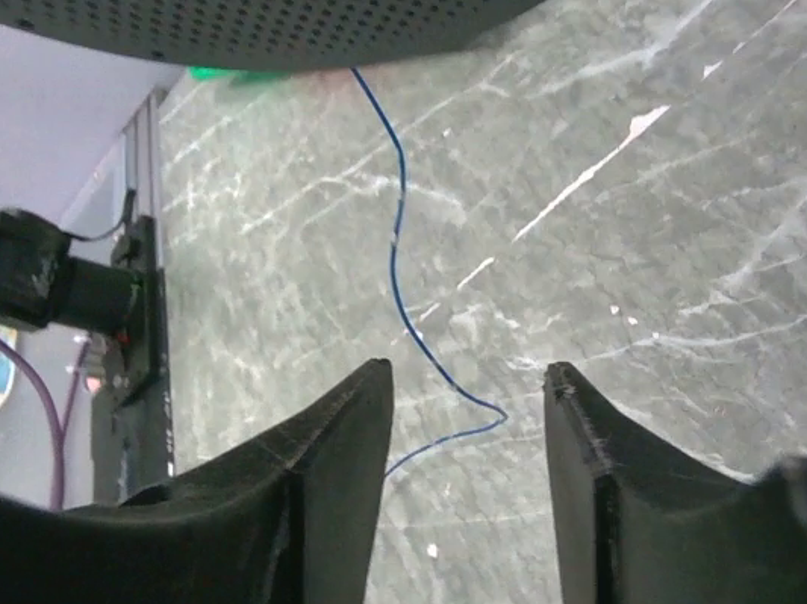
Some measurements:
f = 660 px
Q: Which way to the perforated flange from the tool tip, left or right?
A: The perforated flange is positioned to the gripper's left.
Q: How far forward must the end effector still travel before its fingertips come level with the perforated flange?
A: Depth-wise, along the approach, the perforated flange lies in front of the fingers by 2.6 inches.
